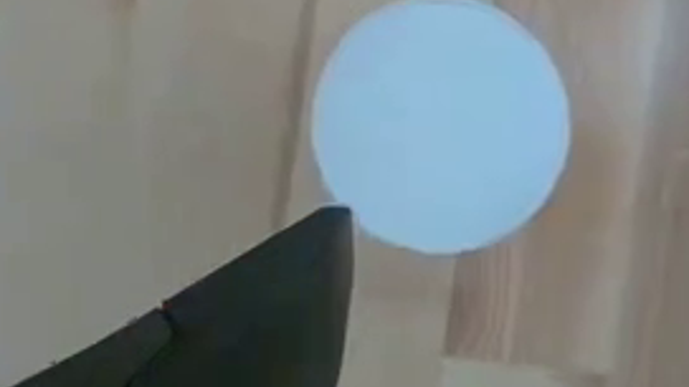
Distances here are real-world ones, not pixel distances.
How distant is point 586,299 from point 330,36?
0.093m

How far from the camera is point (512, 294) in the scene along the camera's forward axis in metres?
0.210

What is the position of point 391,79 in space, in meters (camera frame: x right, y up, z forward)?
(0.008, 0.020, 0.141)

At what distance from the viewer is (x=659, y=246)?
0.205 metres

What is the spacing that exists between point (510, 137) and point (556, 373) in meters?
0.093

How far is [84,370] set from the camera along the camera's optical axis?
0.225ft

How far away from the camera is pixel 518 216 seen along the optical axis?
0.143 meters

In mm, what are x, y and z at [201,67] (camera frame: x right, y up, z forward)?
(-34, 31, 208)

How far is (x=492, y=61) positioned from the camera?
0.139 m

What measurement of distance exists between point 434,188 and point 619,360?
9.7 cm

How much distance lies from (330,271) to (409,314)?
0.394ft

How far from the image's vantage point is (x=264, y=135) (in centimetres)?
20.9

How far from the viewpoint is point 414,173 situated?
5.62 inches

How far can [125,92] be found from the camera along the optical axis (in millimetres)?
210

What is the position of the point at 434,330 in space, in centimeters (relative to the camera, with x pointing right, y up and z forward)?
(2.3, -3.4, 21.2)

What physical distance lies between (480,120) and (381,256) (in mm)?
76

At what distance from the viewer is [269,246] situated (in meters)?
0.094
